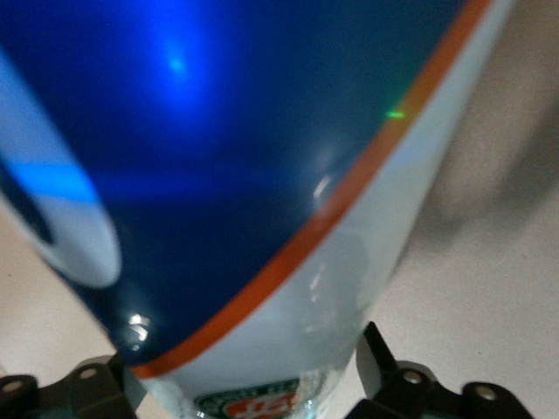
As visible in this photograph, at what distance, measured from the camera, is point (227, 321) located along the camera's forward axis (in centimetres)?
13.9

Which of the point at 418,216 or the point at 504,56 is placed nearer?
the point at 504,56

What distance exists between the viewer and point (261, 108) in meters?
0.099

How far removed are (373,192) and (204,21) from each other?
0.241ft

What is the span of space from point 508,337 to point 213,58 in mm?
183

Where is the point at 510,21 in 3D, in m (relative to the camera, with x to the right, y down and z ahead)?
(0.051, -0.043, 0.076)

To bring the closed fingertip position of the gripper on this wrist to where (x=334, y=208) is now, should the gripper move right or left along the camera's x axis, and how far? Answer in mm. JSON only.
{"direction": "right", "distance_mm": 30}

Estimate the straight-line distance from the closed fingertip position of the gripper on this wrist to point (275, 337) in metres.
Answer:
0.026

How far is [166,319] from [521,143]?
146 millimetres

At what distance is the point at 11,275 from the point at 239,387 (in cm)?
17.8

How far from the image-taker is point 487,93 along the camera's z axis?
0.088 metres

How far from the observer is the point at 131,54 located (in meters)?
0.092

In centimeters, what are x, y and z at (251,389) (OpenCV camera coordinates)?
(-1.2, 7.0, 13.4)

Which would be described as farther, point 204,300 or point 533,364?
point 533,364

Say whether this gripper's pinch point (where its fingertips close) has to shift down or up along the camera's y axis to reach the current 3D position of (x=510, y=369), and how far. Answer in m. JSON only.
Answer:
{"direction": "down", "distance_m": 0.026}

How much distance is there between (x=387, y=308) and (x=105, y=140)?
144 millimetres

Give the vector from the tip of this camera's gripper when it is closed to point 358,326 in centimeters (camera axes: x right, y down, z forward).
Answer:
(5.2, -0.1, 1.9)

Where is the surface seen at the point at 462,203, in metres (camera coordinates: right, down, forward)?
(0.061, -0.003, 0.114)

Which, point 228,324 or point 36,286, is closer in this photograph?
point 228,324

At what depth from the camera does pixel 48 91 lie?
0.106m

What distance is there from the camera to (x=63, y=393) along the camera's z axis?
10.1cm

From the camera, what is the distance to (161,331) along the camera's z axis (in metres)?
0.148

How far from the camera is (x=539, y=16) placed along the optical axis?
74 mm

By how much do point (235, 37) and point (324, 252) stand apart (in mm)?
85

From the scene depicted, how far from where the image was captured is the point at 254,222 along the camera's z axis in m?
0.126

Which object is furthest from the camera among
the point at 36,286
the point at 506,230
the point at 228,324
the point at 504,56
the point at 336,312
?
the point at 36,286

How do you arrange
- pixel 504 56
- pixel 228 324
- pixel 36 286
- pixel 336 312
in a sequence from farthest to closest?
pixel 36 286 > pixel 336 312 > pixel 228 324 > pixel 504 56
